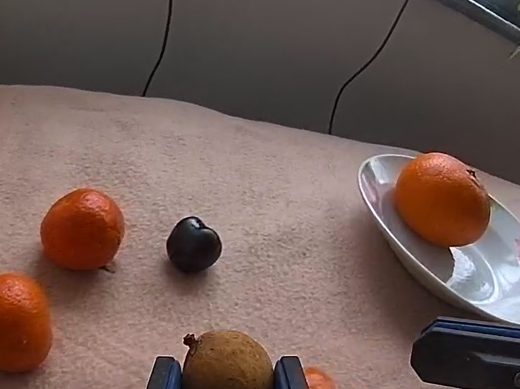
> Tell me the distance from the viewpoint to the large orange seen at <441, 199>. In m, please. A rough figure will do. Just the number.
0.26
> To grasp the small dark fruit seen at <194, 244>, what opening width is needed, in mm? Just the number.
26
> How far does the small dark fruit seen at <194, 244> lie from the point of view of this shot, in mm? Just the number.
211
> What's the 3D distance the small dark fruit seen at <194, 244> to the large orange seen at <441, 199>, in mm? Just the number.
168
